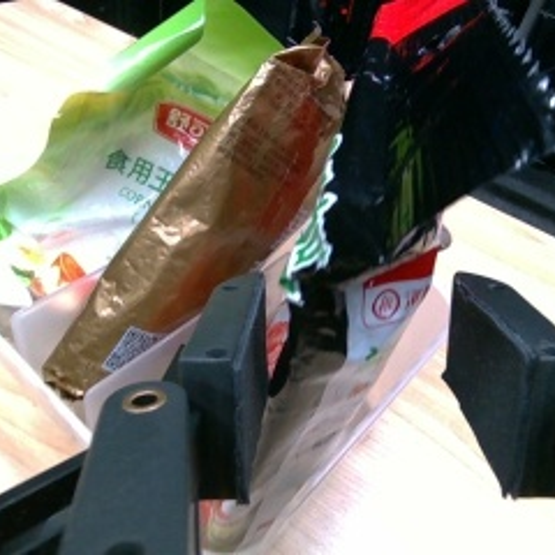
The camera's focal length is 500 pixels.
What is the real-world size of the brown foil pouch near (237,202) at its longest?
15.4 centimeters
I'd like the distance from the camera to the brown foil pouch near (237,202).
20.7 centimeters
